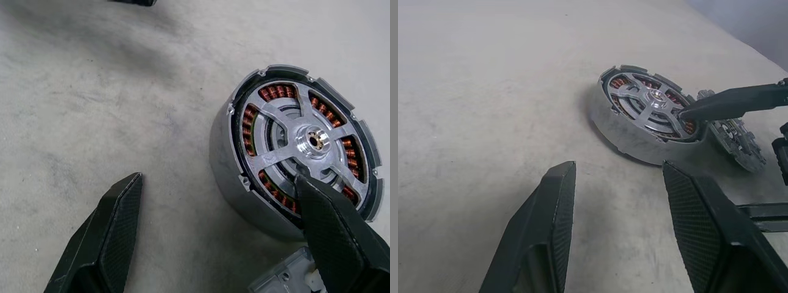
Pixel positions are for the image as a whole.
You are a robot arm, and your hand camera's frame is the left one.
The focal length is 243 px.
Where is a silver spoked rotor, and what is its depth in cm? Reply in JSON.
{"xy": [276, 124], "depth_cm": 11.1}
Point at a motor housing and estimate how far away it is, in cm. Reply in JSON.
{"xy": [220, 163], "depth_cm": 10.9}
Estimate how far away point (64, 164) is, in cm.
10.2
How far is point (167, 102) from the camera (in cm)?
13.1
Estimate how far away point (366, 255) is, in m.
0.061
